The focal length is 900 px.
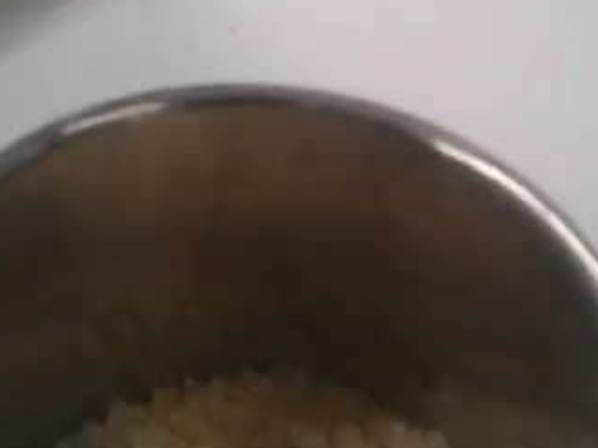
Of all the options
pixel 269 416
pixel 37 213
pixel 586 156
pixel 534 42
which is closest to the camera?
pixel 37 213

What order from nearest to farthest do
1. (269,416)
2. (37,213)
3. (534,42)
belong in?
1. (37,213)
2. (269,416)
3. (534,42)

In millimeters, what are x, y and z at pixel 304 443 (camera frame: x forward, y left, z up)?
(114, -1, -27)

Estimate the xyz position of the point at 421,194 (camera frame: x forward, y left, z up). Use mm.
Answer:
(102, -14, 3)

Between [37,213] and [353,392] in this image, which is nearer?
[37,213]

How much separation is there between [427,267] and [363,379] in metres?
0.022

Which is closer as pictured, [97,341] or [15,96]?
[97,341]

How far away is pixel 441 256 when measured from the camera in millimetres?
105

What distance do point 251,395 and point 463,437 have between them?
2.7 cm

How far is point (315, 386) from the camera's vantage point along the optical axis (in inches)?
4.83

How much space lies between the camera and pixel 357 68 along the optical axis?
240 mm

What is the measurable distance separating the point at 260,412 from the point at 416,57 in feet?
0.487

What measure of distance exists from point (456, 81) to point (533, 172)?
0.122 ft

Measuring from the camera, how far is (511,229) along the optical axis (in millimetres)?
96

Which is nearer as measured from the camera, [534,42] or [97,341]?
[97,341]

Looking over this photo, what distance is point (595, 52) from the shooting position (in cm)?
24.9

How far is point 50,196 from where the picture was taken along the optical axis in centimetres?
9.7

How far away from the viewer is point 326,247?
0.112m

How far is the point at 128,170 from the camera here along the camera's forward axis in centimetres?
10.1

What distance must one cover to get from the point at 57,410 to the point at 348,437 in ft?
0.118

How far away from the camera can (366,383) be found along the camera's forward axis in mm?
121

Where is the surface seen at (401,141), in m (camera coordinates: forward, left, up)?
(0.099, -0.011, 0.009)

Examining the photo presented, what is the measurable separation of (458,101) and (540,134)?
2.2 centimetres
